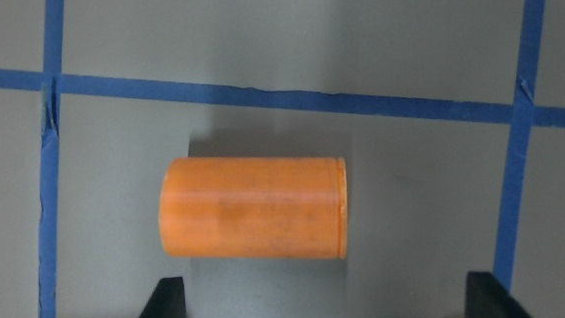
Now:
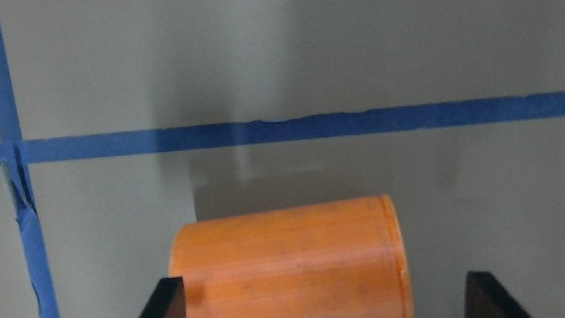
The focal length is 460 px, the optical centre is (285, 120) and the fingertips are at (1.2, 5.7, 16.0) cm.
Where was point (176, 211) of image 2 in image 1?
[172, 147]
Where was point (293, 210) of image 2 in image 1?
[266, 158]
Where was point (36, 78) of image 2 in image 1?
[83, 26]
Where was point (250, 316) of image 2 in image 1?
[219, 231]
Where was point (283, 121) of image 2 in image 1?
[271, 91]
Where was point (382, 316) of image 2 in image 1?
[322, 241]
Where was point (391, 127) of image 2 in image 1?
[355, 110]
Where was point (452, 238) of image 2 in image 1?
[389, 204]
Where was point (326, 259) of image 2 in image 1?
[285, 194]
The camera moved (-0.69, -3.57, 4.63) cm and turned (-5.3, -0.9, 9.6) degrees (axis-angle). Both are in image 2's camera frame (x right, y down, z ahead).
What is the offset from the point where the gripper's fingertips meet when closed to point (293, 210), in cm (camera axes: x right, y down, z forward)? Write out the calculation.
Match in image 1: (266, 158)
Lens distortion: small
Corrected for the turn = (266, 158) rotated by (5.3, 0.9, -9.6) degrees = (276, 118)
Shift in y = 118 − 210 = -92 px
Pixels from centre = 118 − 120 = -2 px
Depth = (focal length × move down − pixels from centre × move ahead) / shift = (460 × (-3.57) − (-2) × 4.63) / (-92) = (-1642.2 − (-9.26)) / (-92) = -1632.94 / (-92) = 17.7 cm
Right of the camera = (x − centre x) × depth / focal length = (293 − 285) × 17.7 / 460 = 0.3 cm
Down from the camera = (y − centre y) × depth / focal length = (210 − 120) × 17.7 / 460 = 3.5 cm
From the fingertips = (right, down, depth) − fingertips = (0.3, 3.5, 17.7) − (1.2, 5.7, 16.0) = (-0.9, -2.2, 1.7) cm
Between the fingers? no
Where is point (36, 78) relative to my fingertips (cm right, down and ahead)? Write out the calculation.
Match in image 1: (83, 26)
Lens distortion: small
Corrected for the turn = (83, 26) rotated by (5.3, 0.9, -9.6) degrees = (71, 17)
Shift in y = 17 − 78 = -61 px
Pixels from centre = 17 − 120 = -103 px
Depth = (focal length × move down − pixels from centre × move ahead) / shift = (460 × (-3.57) − (-103) × 4.63) / (-61) = (-1642.2 − (-476.89)) / (-61) = -1165.31 / (-61) = 19.1 cm
Right of the camera = (x − centre x) × depth / focal length = (36 − 285) × 19.1 / 460 = -10.3 cm
Down from the camera = (y − centre y) × depth / focal length = (78 − 120) × 19.1 / 460 = -1.7 cm
From the fingertips = (right, down, depth) − fingertips = (-10.3, -1.7, 19.1) − (1.2, 5.7, 16.0) = (-11.5, -7.4, 3.1) cm
Between the fingers? no
